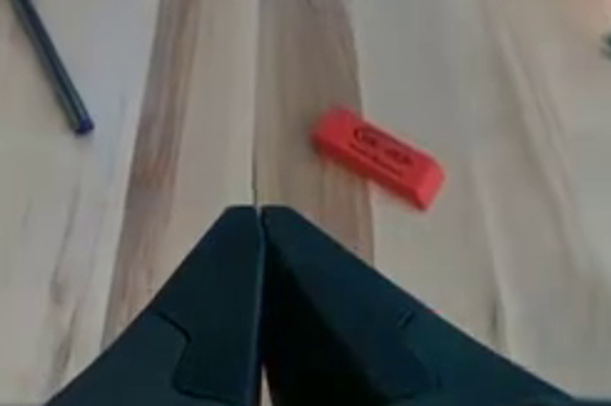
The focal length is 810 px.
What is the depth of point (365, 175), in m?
0.300
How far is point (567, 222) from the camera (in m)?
0.300
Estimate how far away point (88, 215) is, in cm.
26.8
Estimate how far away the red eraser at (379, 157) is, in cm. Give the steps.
Real span ≈ 5.2 cm
Endpoints: (315, 123), (440, 190)
Span in the image = √((440 - 315)² + (190 - 123)²) = 142 px
Depth = focal length × real span / span in the image = 810 × 5.2 / 142 = 29.7 cm
